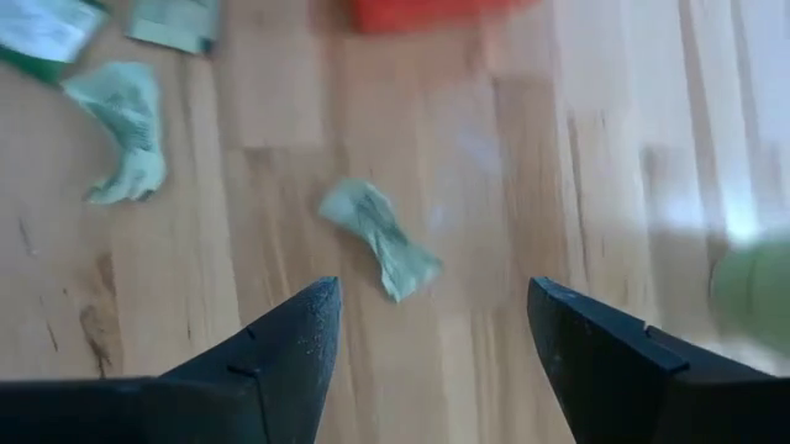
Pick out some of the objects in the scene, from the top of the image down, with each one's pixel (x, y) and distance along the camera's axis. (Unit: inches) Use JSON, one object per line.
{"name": "green packet", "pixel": [41, 38], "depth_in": 5.8}
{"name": "crumpled green wrapper", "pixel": [124, 98], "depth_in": 6.1}
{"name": "crumpled green wrapper", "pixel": [357, 206], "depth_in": 6.9}
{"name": "green round object", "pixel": [749, 286], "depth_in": 8.5}

